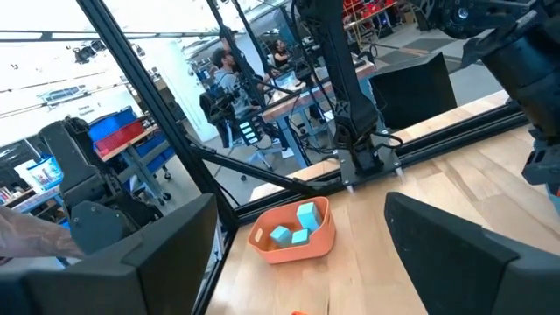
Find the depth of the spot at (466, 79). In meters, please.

about 2.872 m

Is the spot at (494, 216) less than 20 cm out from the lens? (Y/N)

N

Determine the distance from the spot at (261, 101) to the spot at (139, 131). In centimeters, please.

about 235.1 cm

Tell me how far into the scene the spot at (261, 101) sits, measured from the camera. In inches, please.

about 83.3 in

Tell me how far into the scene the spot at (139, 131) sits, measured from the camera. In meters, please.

about 3.727 m

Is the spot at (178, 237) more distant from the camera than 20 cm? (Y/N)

N

